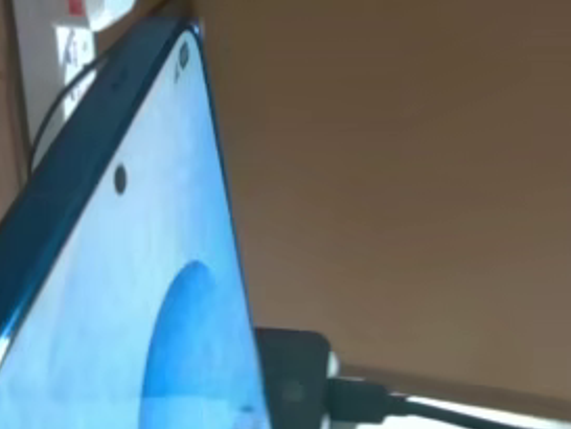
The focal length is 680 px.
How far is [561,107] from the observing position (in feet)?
2.478

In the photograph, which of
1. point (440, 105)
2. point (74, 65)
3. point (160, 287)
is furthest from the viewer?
point (440, 105)

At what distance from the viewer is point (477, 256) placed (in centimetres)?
84.6

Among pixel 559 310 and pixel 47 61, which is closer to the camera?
pixel 47 61

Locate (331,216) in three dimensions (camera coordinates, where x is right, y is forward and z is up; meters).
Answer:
(0.057, 0.857, -0.004)

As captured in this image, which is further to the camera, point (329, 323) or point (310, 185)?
point (329, 323)

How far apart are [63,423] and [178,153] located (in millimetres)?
45

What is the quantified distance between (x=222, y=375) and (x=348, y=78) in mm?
684

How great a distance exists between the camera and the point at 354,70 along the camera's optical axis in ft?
2.558

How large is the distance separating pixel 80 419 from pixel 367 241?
31.64 inches

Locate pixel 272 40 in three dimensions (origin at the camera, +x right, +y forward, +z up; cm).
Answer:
(-1.5, 78.4, 19.5)

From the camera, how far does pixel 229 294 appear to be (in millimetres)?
131

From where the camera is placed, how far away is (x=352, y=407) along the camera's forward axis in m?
0.244

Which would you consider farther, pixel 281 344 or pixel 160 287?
pixel 281 344

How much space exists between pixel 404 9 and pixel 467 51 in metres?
0.081

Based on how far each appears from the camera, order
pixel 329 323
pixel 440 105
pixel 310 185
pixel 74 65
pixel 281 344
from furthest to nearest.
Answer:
pixel 329 323 → pixel 310 185 → pixel 440 105 → pixel 74 65 → pixel 281 344

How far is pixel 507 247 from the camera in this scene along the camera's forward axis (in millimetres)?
833

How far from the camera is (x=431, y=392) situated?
0.945 metres

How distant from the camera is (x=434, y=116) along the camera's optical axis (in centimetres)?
78.4

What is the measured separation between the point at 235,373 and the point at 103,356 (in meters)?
0.066

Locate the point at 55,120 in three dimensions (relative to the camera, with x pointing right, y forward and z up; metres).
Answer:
(-0.138, 0.408, 0.056)

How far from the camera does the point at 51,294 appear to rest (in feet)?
0.208

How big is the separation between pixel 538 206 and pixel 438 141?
5.60 inches
